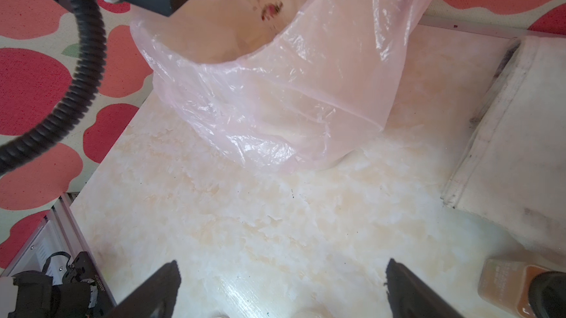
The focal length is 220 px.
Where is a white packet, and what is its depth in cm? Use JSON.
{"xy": [523, 134], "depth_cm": 22.9}
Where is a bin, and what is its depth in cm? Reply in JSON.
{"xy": [272, 7], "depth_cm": 31.2}
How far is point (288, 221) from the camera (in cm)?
35.2
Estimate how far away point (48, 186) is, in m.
0.577
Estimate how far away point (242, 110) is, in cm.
14.3
